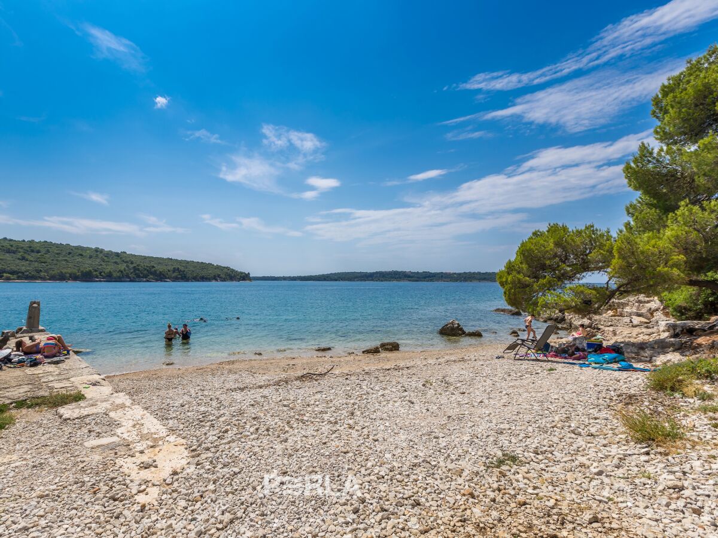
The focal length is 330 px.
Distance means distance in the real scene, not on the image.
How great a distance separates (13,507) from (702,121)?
24671mm

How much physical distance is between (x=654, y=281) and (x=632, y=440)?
9.99 metres

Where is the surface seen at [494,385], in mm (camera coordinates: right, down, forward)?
(4700, 4036, 11453)

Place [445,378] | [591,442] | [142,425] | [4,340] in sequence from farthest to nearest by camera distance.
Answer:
[4,340] → [445,378] → [142,425] → [591,442]

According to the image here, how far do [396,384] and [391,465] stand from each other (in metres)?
6.09

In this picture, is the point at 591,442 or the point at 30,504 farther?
the point at 591,442

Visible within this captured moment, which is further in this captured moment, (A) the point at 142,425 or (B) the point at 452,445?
(A) the point at 142,425

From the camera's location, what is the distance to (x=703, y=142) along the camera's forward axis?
12.9m

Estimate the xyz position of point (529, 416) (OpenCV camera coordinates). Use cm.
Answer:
(424, 366, 820)

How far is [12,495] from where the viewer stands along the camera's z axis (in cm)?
573

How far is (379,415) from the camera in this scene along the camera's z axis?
8.98 metres

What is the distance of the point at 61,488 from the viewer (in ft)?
19.3

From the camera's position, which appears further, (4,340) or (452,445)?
(4,340)

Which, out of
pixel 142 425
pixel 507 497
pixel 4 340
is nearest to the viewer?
pixel 507 497

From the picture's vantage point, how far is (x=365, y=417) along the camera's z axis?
8.82m

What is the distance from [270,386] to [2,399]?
8.27 meters

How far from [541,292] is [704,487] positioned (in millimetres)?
13183

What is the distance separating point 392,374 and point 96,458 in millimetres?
10220

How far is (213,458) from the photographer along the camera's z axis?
6.77m

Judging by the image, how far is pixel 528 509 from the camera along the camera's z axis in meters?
4.97

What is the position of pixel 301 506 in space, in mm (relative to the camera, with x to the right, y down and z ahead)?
(-923, 3804, 5281)

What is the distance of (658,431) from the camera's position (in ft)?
21.1

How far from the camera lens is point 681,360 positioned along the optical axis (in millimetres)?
11945
